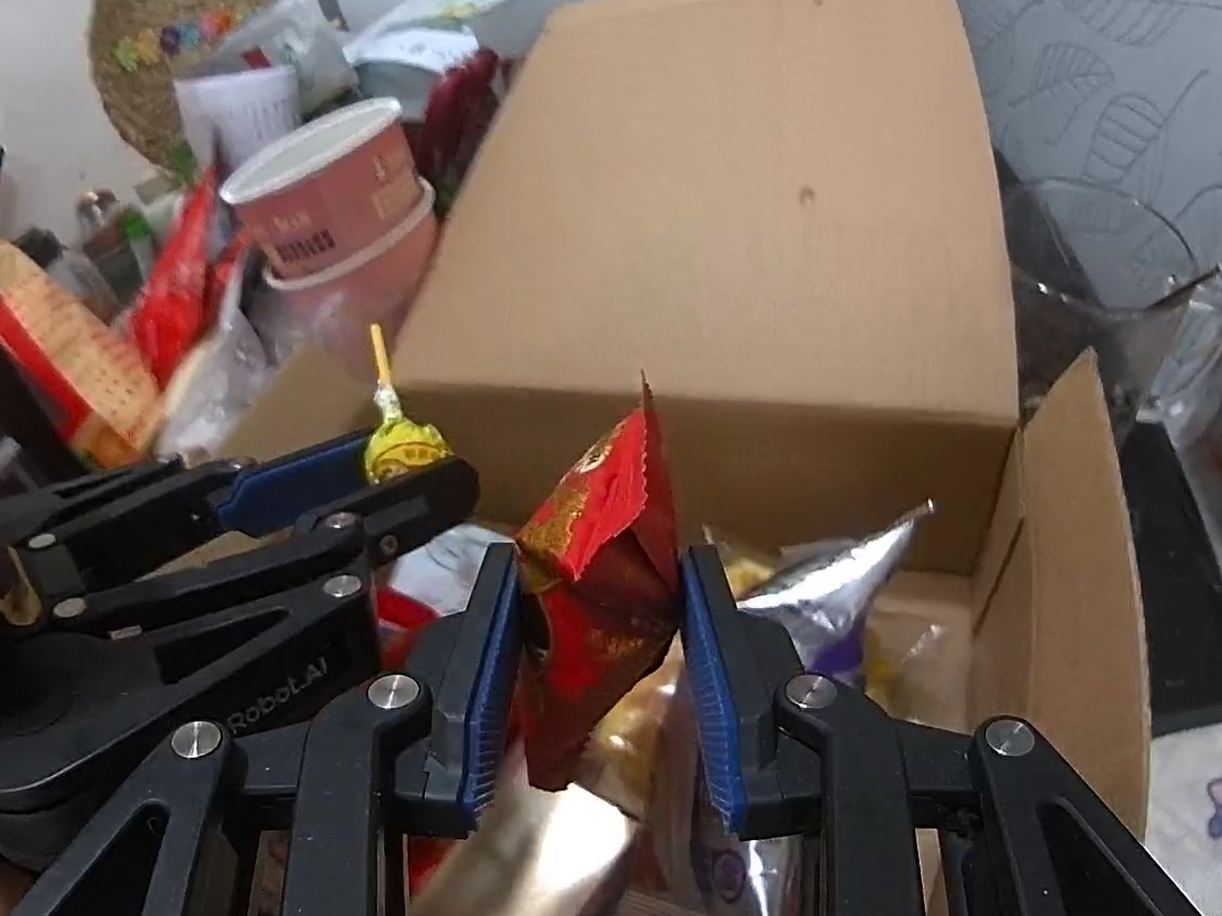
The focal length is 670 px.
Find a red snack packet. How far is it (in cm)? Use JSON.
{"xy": [606, 568], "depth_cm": 9.6}
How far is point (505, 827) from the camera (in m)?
0.159
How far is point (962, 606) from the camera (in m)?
0.209
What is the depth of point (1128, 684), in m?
0.079
